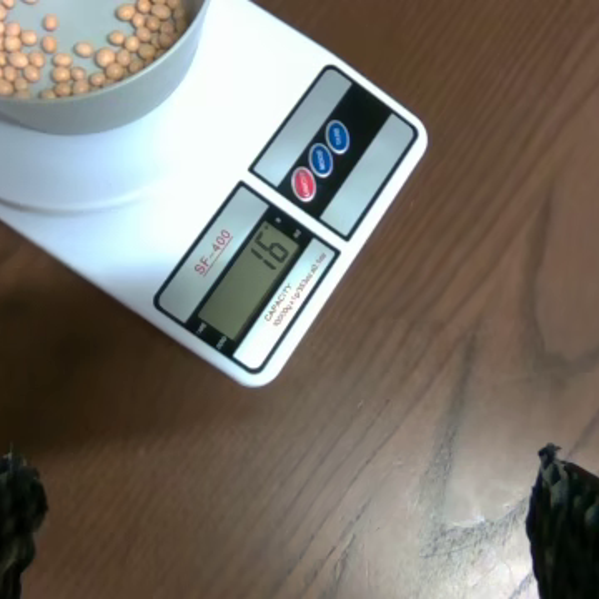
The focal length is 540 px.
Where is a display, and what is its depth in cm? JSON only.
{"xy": [265, 258], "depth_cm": 24.0}
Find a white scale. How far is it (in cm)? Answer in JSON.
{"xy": [210, 207], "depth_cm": 23.8}
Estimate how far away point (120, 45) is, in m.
0.227
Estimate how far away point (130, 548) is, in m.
0.230
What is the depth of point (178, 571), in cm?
23.0
